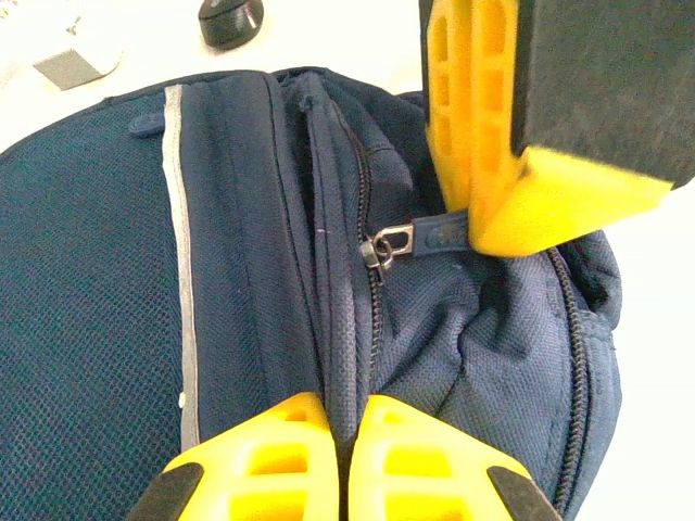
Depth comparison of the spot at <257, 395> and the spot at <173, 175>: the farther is the spot at <173, 175>.
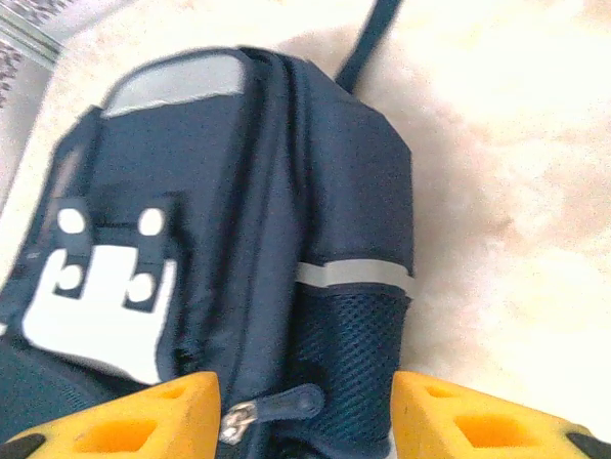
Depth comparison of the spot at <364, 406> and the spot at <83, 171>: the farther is the spot at <83, 171>.
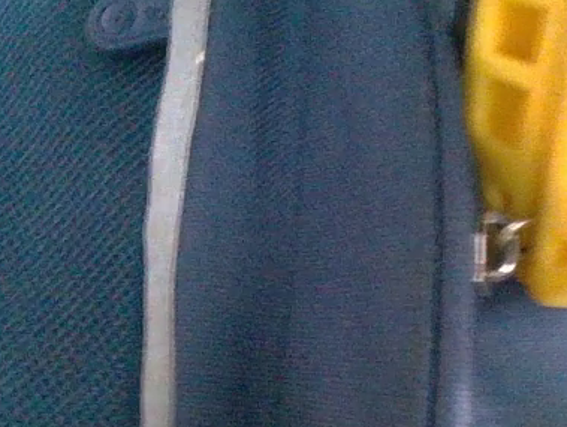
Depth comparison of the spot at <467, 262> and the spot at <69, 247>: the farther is the spot at <69, 247>.
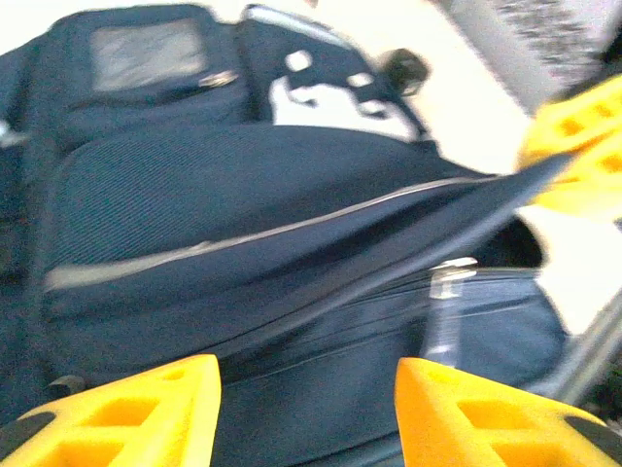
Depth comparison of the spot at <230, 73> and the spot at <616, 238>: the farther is the spot at <616, 238>.
